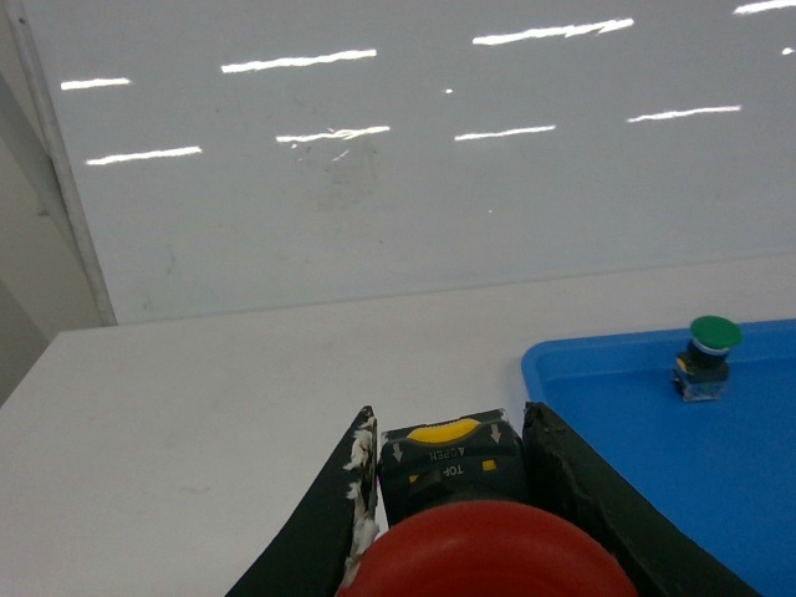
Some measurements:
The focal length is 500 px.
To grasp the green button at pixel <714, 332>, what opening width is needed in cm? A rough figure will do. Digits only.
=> 4
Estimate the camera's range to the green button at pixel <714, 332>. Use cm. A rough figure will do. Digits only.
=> 42
